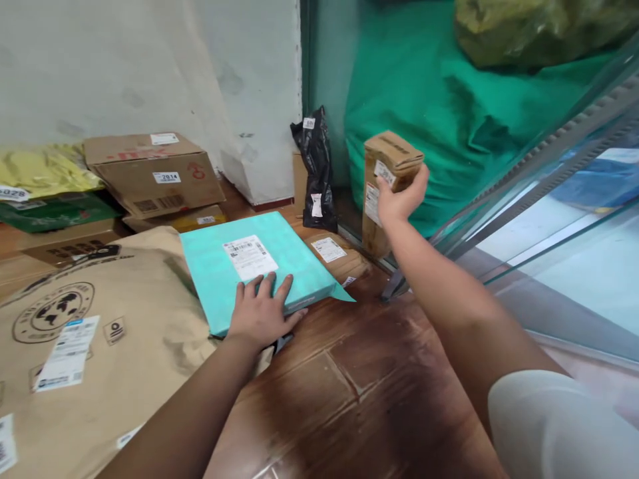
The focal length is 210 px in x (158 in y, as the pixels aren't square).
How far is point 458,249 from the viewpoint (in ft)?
1.66

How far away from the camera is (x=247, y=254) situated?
17.93 inches

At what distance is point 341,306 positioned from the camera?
2.222 ft

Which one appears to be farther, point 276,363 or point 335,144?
point 335,144

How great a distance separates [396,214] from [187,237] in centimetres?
44.9

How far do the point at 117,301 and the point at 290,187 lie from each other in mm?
835

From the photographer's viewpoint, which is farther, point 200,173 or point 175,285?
point 200,173

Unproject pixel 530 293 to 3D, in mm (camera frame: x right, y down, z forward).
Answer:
(850, 287, 785)

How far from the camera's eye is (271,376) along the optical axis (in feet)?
1.75

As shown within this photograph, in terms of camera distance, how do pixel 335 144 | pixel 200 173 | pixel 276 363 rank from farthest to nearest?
1. pixel 335 144
2. pixel 200 173
3. pixel 276 363

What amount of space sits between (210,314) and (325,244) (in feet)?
1.40

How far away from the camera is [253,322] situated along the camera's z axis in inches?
12.68

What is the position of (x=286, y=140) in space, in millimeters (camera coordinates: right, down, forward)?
(-133, -532, 845)

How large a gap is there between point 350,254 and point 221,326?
42.5 cm

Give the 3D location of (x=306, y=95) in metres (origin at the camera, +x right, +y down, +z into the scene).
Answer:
(-0.044, -0.658, 0.713)

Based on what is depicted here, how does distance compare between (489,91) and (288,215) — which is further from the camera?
(288,215)

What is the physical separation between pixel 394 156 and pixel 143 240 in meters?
0.74

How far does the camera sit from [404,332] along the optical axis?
0.62 metres

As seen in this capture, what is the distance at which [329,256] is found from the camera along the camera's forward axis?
65.8 centimetres

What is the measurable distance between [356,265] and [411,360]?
375 millimetres

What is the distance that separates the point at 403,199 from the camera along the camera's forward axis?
0.32 metres

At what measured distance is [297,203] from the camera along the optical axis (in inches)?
38.64

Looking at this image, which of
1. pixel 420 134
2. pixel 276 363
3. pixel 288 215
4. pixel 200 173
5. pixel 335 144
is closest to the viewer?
pixel 420 134
